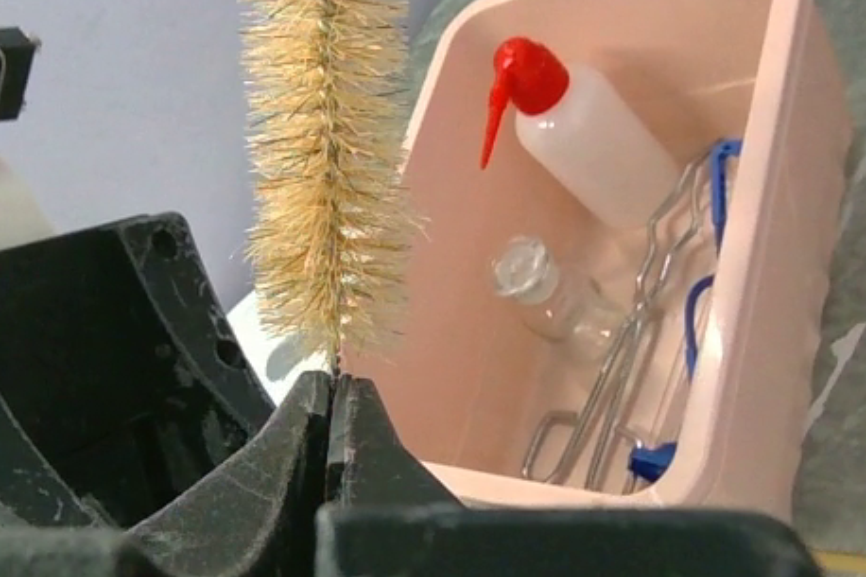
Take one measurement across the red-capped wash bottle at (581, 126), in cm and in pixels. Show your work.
Real size ≈ 6.0 cm
Edge pixels: (557, 179), (604, 78)
Apparent size = sqrt((604 - 557)^2 + (179 - 78)^2) = 111 px
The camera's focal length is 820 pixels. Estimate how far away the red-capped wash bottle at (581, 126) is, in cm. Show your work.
Distance = focal length * real size / apparent size = 820 * 6.0 / 111 = 44.3 cm
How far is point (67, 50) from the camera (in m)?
0.661
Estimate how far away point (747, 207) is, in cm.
30.1
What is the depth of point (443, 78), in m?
0.479
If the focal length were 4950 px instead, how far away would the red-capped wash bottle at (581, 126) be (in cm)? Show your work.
Distance = focal length * real size / apparent size = 4950 * 6.0 / 111 = 267.6 cm
